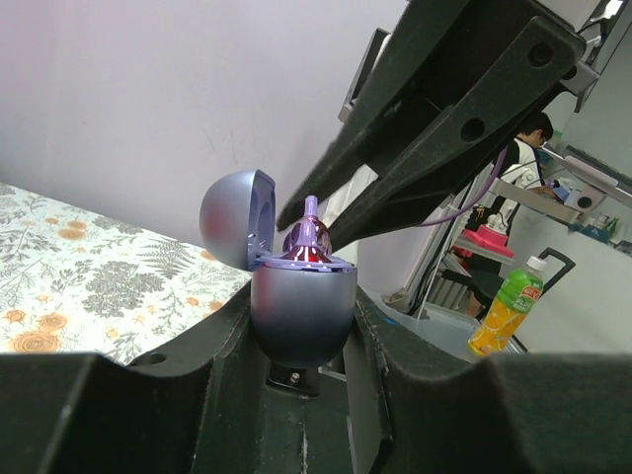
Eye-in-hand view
- Need to know the nearer one: the spot at pixel (413, 197) or the spot at pixel (361, 393). Return JSON.
- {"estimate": "spot at pixel (361, 393)"}
- Need depth of the spot at pixel (313, 64) from the camera. Use inches. Return JSON.
- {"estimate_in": 27.8}
- Depth check: is the spot at pixel (291, 217) in front of the spot at pixel (80, 293) from the camera's point of view? Return JSON.
- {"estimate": true}
- Is the separation between the spot at pixel (315, 142) and the camera under 13 in? Return JSON.
- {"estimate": false}
- Quick sanity check: the spot at pixel (285, 121) more than 10 in out from the camera? Return JSON.
- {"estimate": true}
- Length of the straight line joining the spot at pixel (80, 293) and the spot at pixel (413, 197), in inches? Return JSON.
- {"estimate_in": 19.8}
